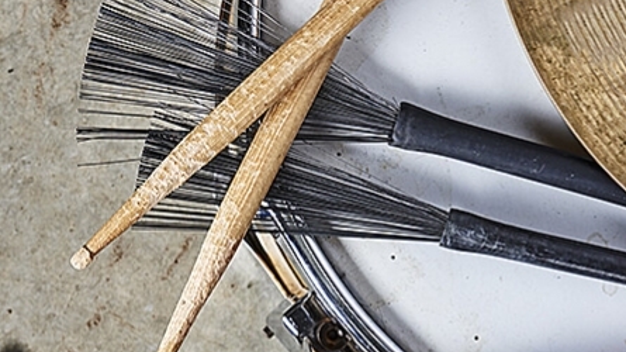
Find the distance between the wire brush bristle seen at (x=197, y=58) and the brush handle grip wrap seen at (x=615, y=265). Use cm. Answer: 18.4 cm
